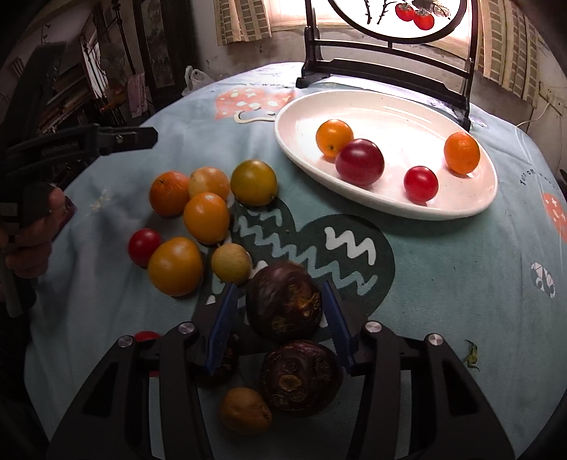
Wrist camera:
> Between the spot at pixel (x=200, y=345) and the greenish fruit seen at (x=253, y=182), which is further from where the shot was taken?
the greenish fruit seen at (x=253, y=182)
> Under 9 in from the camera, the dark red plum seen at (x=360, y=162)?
yes
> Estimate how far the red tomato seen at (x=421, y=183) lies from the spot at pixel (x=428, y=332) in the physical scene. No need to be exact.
around 4 in
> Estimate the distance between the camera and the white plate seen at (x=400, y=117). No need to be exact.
around 10 in
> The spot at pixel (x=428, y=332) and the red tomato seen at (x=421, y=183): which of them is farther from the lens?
the red tomato seen at (x=421, y=183)
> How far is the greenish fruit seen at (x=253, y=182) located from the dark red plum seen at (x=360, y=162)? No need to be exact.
around 3 in
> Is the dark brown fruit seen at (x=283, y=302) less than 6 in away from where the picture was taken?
yes
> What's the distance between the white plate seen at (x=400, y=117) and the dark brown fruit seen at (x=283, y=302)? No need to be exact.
around 12 in
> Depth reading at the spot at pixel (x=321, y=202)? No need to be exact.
around 7 in
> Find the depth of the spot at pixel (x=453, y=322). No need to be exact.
around 4 in
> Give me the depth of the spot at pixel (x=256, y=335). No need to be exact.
around 5 in
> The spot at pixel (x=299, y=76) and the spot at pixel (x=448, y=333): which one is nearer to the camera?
the spot at pixel (x=448, y=333)
